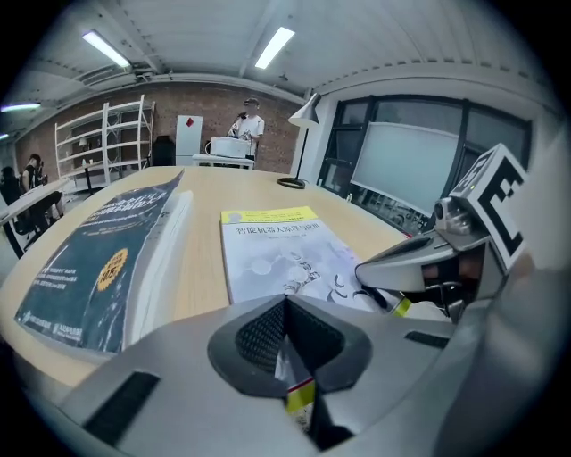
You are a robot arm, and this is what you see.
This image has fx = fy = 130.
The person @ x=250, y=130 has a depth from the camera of 1.77 m.
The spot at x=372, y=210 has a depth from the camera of 2.23 m.
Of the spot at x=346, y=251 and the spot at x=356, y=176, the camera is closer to the spot at x=346, y=251.
